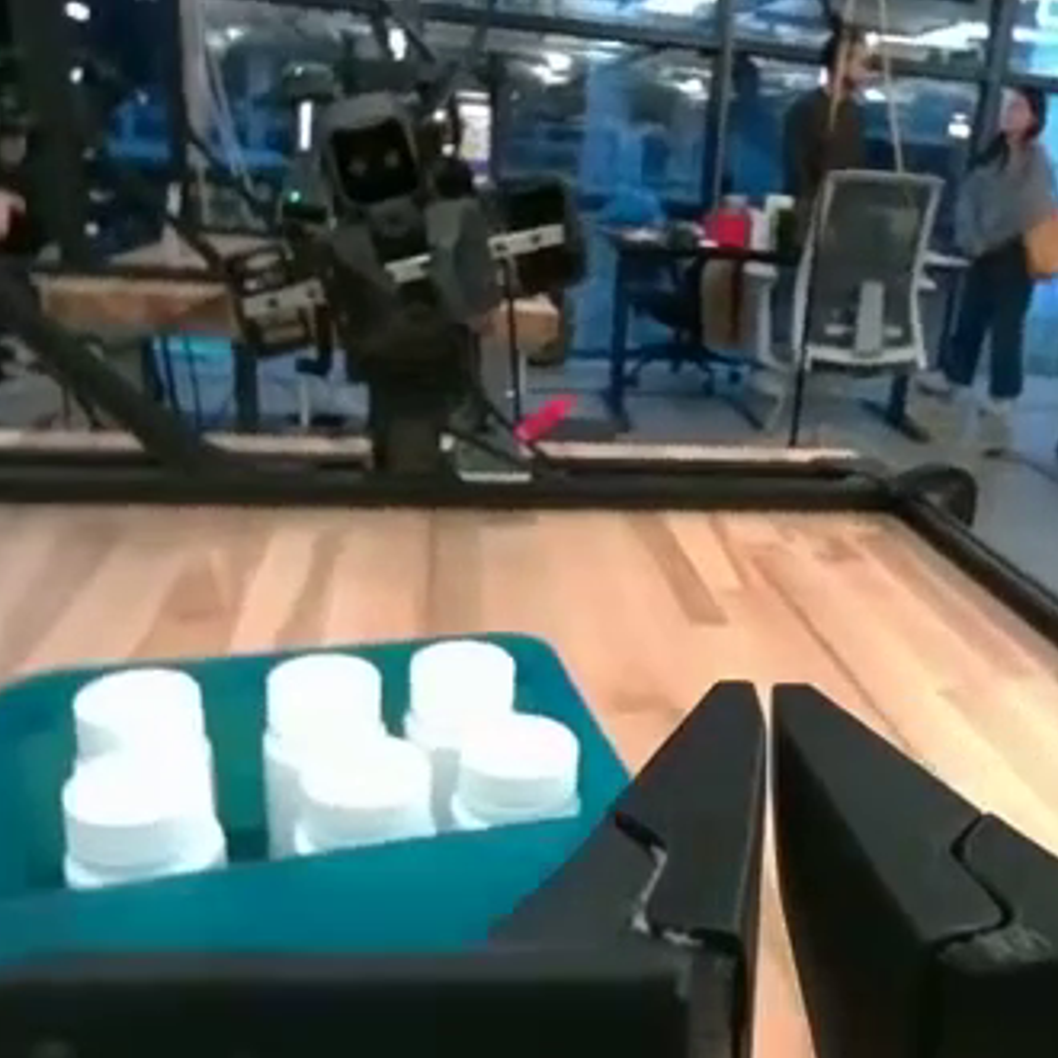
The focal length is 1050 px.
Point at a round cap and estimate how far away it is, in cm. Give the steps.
Location: (517, 758)
Edge pixels: (460, 767), (578, 767)
Size in pixels = 578 − 460 = 118 px
True size ≈ 3.5 cm
Depth = focal length × true size ÷ size in pixels = 1050 × 3.5 ÷ 118 = 31.1 cm
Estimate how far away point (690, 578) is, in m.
0.656
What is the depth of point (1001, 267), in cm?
429.2
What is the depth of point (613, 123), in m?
4.266
